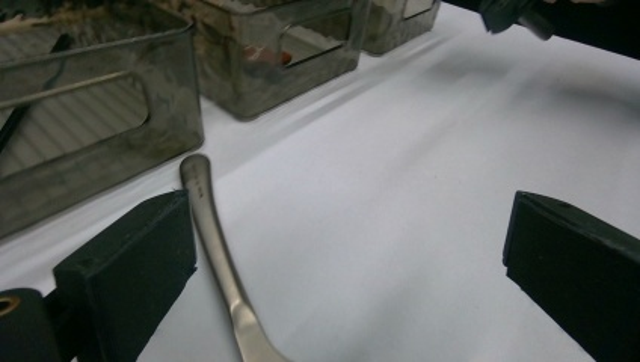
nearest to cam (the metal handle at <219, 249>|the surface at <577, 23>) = The metal handle at <219, 249>
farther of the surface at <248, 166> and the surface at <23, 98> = The surface at <248, 166>
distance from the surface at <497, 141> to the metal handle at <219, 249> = 227 mm
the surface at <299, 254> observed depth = 166 mm
